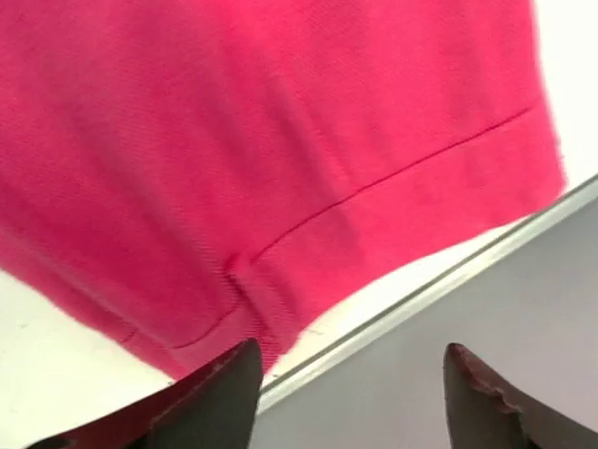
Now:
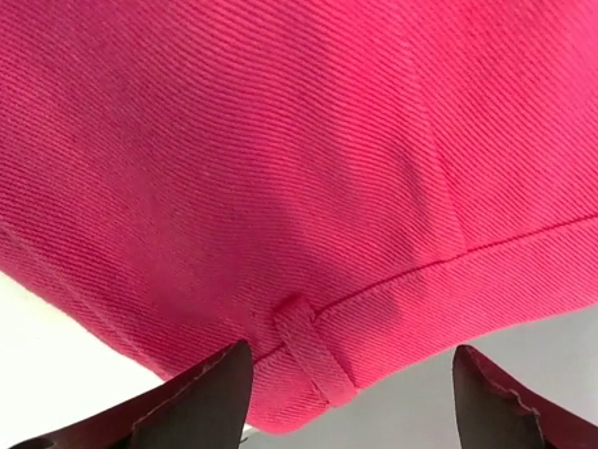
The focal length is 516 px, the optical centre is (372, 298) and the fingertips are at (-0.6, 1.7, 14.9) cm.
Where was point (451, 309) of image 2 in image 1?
[359, 248]
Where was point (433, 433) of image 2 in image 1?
[400, 395]
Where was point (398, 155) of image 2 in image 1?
[273, 116]
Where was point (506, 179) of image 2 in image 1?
[365, 122]
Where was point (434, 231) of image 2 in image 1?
[322, 177]
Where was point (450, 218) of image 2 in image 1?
[331, 164]
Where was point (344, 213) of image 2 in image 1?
[246, 172]
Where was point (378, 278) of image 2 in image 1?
[290, 226]
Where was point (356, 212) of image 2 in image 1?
[255, 169]
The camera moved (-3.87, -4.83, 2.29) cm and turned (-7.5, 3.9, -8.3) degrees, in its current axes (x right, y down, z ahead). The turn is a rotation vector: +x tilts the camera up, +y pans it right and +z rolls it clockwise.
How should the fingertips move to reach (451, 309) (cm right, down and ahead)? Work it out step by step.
Match in image 1: (359, 248)
Lens distortion: small
With the camera's turn undone = (359, 248) rotated by (7.5, -3.9, 8.3) degrees = (336, 174)
Parallax in y = 174 - 309 = -135 px
Pixels from centre = 174 - 298 = -124 px
Depth = (focal length * move down - pixels from centre * move ahead) / parallax = (516 * (-4.83) - (-124) * 2.29) / (-135) = (-2492.28 - (-283.96)) / (-135) = -2208.32 / (-135) = 16.4 cm
Right of the camera = (x - centre x) * depth / focal length = (451 - 372) * 16.4 / 516 = 2.5 cm
Down from the camera = (y - centre y) * depth / focal length = (309 - 298) * 16.4 / 516 = 0.3 cm
From the fingertips = (right, down, depth) - fingertips = (2.5, 0.3, 16.4) - (-0.6, 1.7, 14.9) = (3.1, -1.4, 1.5) cm
Is that point where the fingertips would close? no
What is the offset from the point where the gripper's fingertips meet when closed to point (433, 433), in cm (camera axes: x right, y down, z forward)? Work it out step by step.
Match in image 1: (400, 395)
Lens distortion: small
With the camera's turn undone = (400, 395) rotated by (7.5, -3.9, 8.3) degrees = (356, 327)
Parallax in y = 327 - 433 = -106 px
Pixels from centre = 327 - 298 = 29 px
Depth = (focal length * move down - pixels from centre * move ahead) / parallax = (516 * (-4.83) - 29 * 2.29) / (-106) = (-2492.28 - 66.41) / (-106) = -2558.69 / (-106) = 24.1 cm
Right of the camera = (x - centre x) * depth / focal length = (433 - 372) * 24.1 / 516 = 2.8 cm
Down from the camera = (y - centre y) * depth / focal length = (433 - 298) * 24.1 / 516 = 6.3 cm
From the fingertips = (right, down, depth) - fingertips = (2.8, 6.3, 24.1) - (-0.6, 1.7, 14.9) = (3.4, 4.6, 9.2) cm
Is that point where the fingertips would close? no
